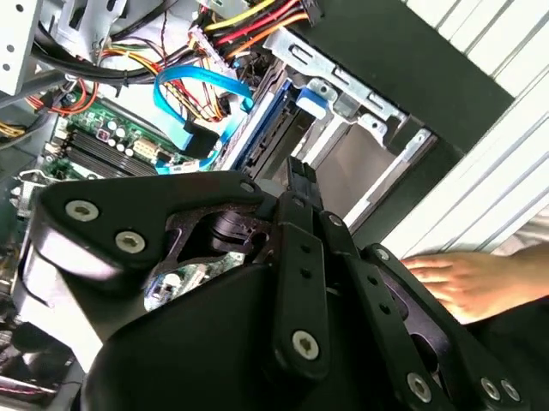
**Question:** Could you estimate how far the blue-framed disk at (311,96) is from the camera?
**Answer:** 0.181 m

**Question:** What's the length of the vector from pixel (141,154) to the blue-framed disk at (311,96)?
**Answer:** 0.223 m

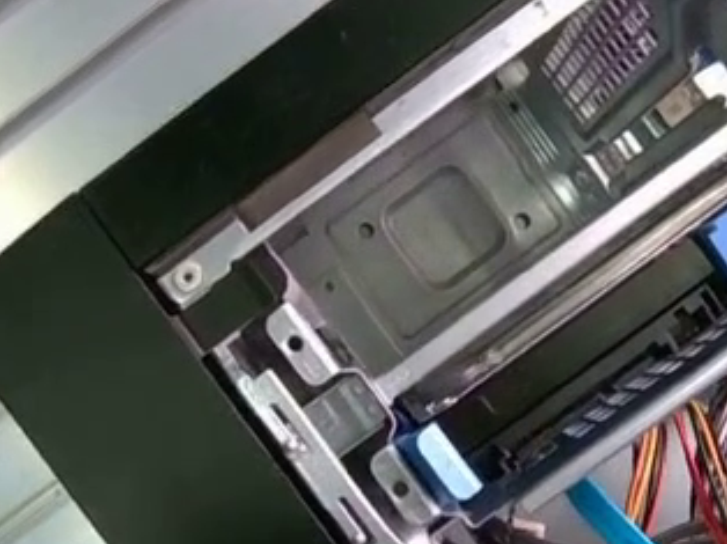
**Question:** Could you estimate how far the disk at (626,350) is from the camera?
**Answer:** 0.189 m

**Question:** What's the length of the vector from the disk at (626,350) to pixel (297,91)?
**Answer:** 0.084 m

